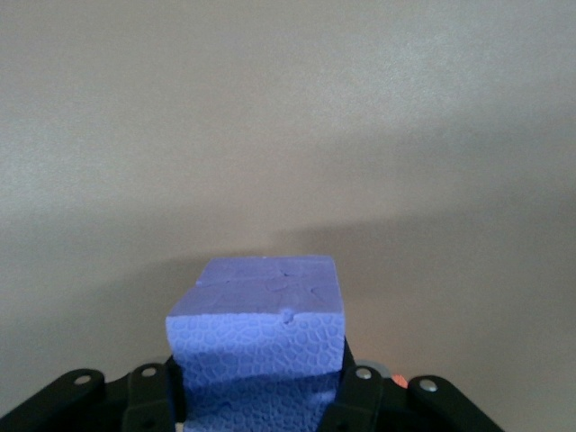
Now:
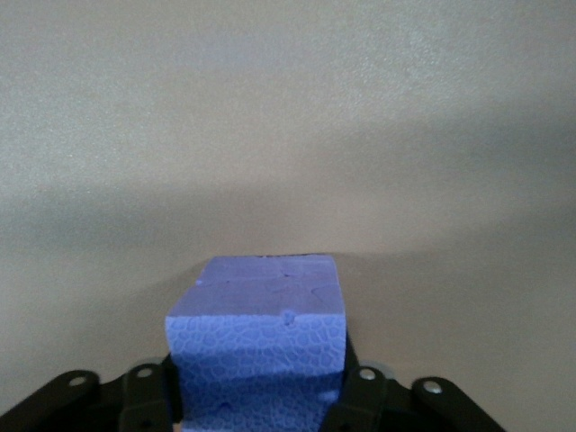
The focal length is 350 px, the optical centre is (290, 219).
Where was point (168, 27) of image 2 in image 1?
[300, 171]
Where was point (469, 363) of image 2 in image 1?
[482, 363]
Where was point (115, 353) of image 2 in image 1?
hidden
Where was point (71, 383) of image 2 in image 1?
on the gripper
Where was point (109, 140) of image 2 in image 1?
[260, 239]
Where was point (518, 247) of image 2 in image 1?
[508, 288]
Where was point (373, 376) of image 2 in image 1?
on the gripper
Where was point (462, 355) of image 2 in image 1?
[477, 359]
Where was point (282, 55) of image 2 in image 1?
[368, 184]
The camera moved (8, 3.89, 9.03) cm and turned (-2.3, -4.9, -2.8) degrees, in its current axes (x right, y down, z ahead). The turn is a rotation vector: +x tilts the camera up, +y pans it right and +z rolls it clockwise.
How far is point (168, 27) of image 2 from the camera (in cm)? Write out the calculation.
In image 1: (300, 171)
Lens distortion: small
With the camera's turn undone = (300, 171) rotated by (2.3, 4.9, 2.8) degrees = (333, 158)
Disparity in x = 333 - 168 = 165 px
Pixels from centre = 333 - 290 = 43 px
Depth = (focal length * move right - pixels from centre * move ahead) / disparity = (350 * 8 - 43 * 9.03) / 165 = (2800 - 388.29) / 165 = 2411.71 / 165 = 14.6 cm
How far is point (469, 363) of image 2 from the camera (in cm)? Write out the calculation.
In image 1: (482, 363)
Lens distortion: small
With the camera's turn undone = (482, 363) rotated by (2.3, 4.9, 2.8) degrees = (512, 364)
Disparity in x = 512 - 469 = 43 px
Pixels from centre = 512 - 290 = 222 px
Depth = (focal length * move right - pixels from centre * move ahead) / disparity = (350 * 8 - 222 * 9.03) / 43 = (2800 - 2004.66) / 43 = 795.34 / 43 = 18.5 cm
